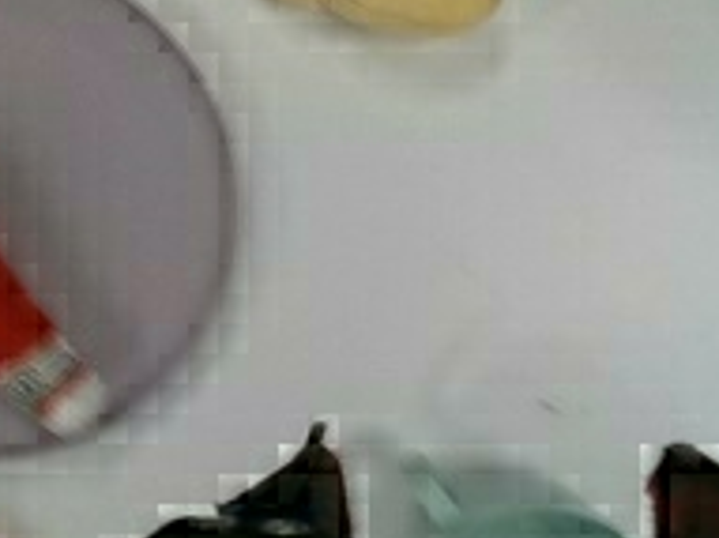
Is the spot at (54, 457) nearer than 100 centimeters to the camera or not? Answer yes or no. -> Yes
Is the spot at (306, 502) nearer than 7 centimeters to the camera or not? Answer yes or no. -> No
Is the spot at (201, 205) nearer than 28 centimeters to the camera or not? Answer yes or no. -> No
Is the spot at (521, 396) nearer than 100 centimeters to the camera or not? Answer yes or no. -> Yes
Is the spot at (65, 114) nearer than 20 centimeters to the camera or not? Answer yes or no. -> No
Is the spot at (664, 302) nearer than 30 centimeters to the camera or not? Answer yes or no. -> No
